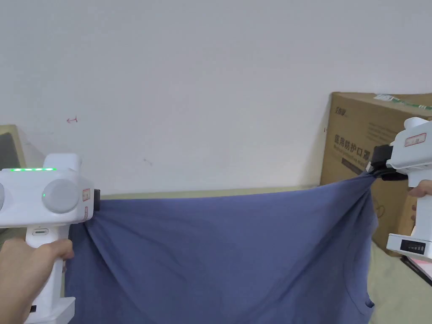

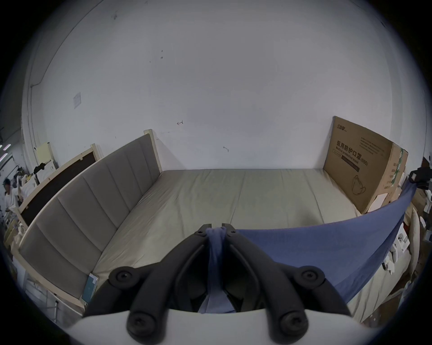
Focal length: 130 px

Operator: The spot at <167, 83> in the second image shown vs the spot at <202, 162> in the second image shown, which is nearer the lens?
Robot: The spot at <167, 83> in the second image shown
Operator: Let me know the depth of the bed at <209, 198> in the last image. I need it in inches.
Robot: About 28.8 inches
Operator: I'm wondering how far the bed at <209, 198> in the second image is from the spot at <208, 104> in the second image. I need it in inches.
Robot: About 24.8 inches
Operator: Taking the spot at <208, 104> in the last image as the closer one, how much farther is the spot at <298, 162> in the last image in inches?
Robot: About 5.7 inches
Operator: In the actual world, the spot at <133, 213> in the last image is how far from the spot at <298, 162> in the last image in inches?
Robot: About 50.2 inches
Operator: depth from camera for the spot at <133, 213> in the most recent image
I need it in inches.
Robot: About 25.2 inches
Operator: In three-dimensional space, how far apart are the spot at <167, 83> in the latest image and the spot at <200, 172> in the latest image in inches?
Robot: About 28.9 inches
